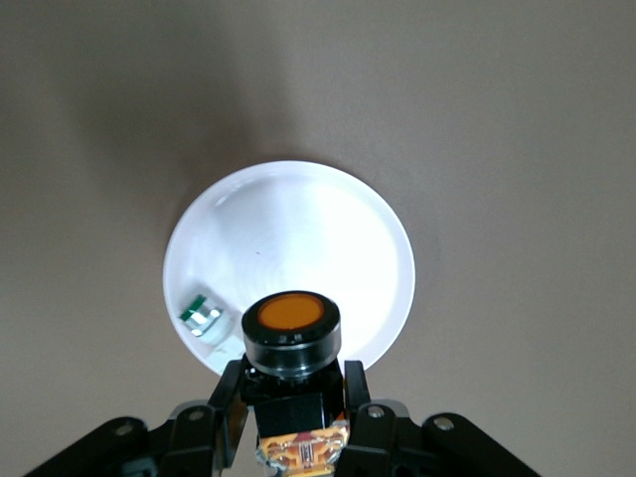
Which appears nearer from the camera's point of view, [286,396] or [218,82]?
[286,396]

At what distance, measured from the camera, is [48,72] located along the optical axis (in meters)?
0.250

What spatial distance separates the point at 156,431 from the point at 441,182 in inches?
9.71

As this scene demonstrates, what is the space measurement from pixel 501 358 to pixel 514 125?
198mm

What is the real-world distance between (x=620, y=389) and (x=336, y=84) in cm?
37.7

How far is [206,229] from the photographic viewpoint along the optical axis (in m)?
0.281

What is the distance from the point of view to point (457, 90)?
0.273 meters

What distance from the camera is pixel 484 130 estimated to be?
0.282m

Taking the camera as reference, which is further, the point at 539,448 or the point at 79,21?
the point at 539,448

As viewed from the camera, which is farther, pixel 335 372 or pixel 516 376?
pixel 516 376

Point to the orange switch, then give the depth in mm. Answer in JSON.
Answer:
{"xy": [291, 334], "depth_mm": 124}

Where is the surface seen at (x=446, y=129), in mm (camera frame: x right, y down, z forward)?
(92, -81, 280)

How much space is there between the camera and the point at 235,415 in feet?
0.440

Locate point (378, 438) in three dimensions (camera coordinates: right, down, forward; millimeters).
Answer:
(15, 53, 101)

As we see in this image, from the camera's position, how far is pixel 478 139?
28.4cm

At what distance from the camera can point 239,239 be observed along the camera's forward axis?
0.944 feet

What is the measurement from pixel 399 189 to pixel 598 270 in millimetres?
189

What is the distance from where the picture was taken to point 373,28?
25.8cm
